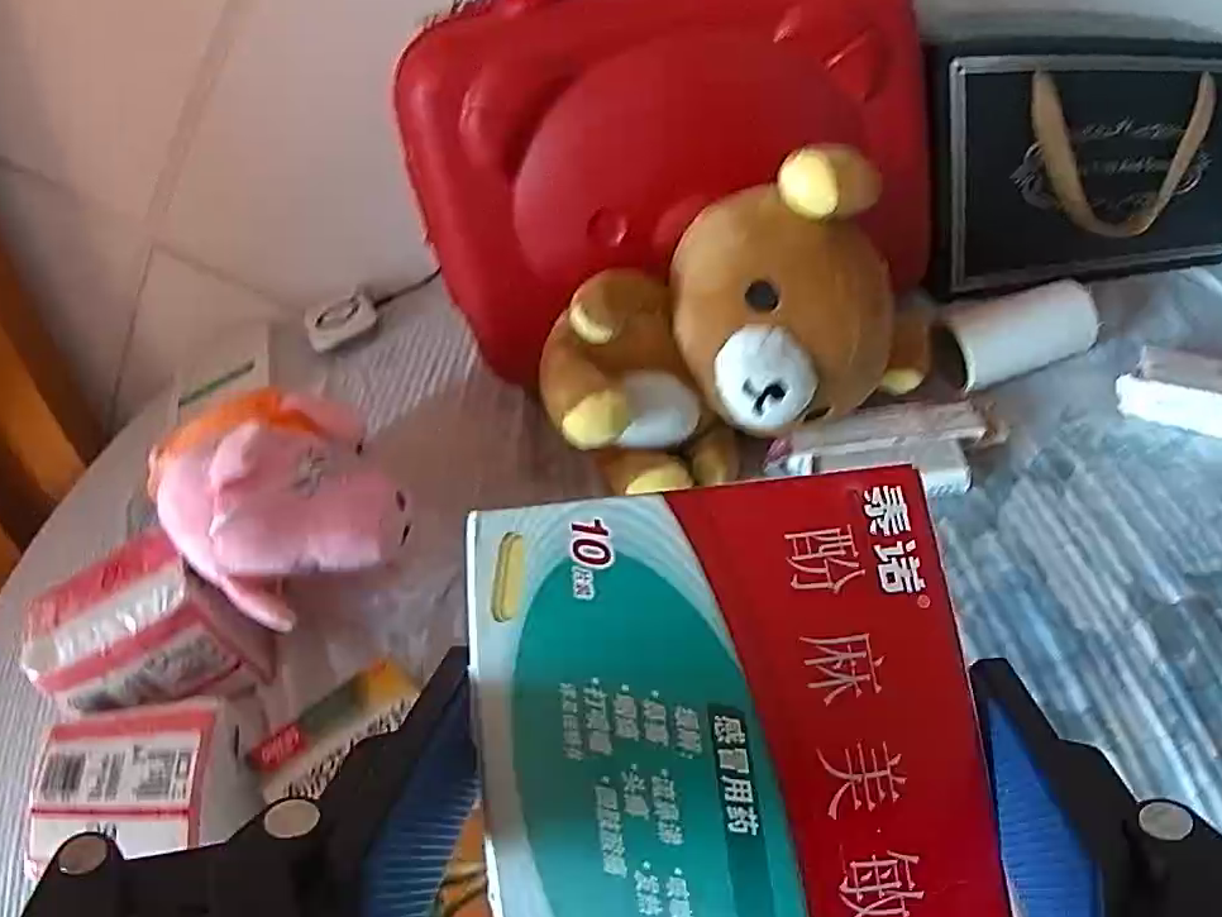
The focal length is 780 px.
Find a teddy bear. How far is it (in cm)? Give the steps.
Position in the image: (771, 328)
Edge pixels: (550, 418), (881, 256)
Size in pixels = sqrt((881 - 550)**2 + (418 - 256)**2) = 369 px
Actual size ~ 16.5 cm
Distance from the camera = focal length * actual size / size in pixels = 780 * 16.5 / 369 = 34.9 cm
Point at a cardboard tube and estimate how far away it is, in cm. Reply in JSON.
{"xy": [1002, 339], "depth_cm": 40.7}
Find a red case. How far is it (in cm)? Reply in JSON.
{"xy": [567, 122], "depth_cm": 34.9}
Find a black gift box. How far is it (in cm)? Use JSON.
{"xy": [1136, 115], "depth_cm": 42.0}
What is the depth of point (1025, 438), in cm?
39.3
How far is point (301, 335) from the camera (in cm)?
59.4
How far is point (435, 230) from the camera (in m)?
0.386
